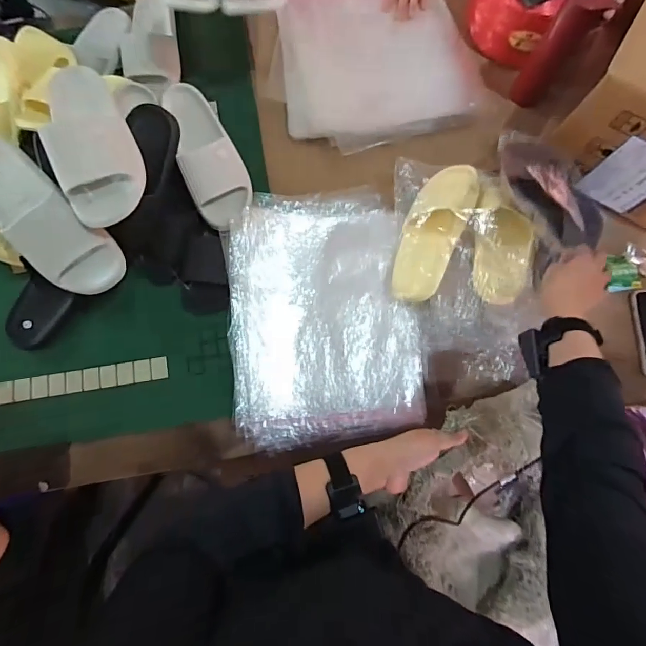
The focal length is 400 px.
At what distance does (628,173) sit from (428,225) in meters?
0.35

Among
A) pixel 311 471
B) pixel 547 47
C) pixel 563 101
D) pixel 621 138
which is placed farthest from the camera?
pixel 563 101

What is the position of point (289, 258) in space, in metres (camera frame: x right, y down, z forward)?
(-0.061, -0.117, 0.729)

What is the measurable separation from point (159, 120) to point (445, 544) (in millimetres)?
892

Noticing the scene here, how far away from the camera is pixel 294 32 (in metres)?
0.80

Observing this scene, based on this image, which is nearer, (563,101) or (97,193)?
(97,193)

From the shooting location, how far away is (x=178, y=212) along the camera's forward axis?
68.5cm

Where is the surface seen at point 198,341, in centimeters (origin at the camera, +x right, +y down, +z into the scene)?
(-22.4, 3.3, 72.3)

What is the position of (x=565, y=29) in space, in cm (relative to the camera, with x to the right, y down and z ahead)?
(40.5, -48.9, 67.3)

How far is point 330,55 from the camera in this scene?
75.3 centimetres

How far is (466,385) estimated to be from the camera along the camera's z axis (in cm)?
72.8

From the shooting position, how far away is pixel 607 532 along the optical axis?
318mm

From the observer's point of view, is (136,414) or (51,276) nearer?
(51,276)

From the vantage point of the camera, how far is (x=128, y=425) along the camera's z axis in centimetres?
69.7

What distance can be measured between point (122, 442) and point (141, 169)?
449 millimetres

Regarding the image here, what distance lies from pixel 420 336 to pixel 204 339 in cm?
38.5

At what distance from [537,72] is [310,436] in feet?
2.57

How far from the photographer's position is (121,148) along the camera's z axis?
1.918 feet

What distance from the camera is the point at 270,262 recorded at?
715mm

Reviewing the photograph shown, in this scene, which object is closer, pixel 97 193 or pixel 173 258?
pixel 97 193

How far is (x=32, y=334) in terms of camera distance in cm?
70.2

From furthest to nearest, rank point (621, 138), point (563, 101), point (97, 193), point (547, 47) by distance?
point (563, 101), point (547, 47), point (621, 138), point (97, 193)

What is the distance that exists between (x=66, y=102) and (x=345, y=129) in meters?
0.45
